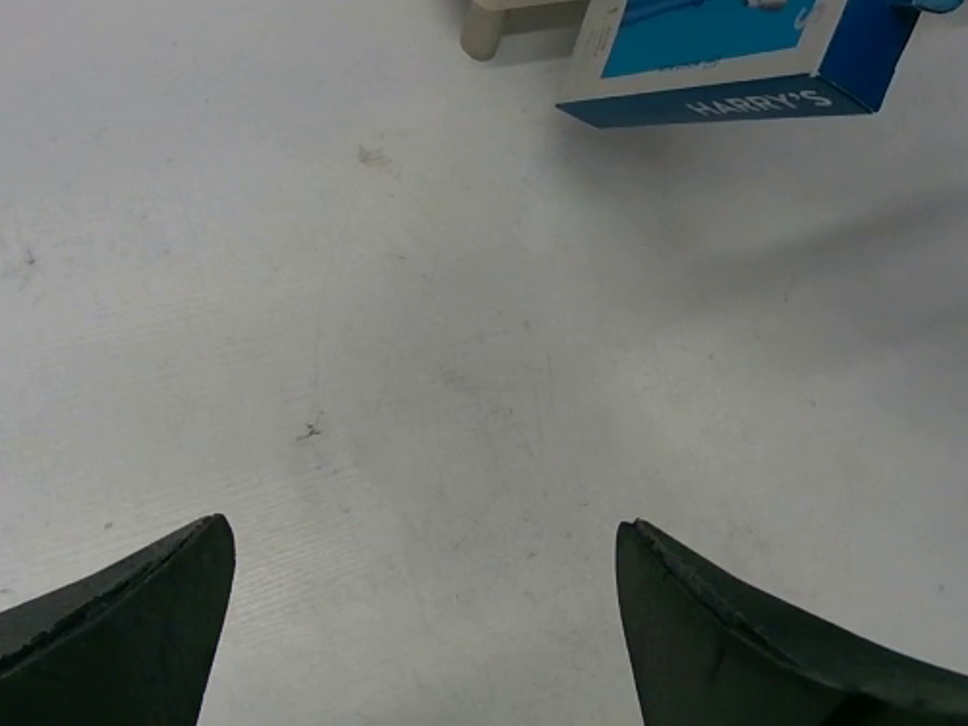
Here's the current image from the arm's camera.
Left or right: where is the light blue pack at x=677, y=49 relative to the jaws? right
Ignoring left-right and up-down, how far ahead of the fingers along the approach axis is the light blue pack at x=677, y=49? 0.251 m
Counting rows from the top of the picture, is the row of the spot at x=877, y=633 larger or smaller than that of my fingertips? larger
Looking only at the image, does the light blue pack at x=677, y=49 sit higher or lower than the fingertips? higher
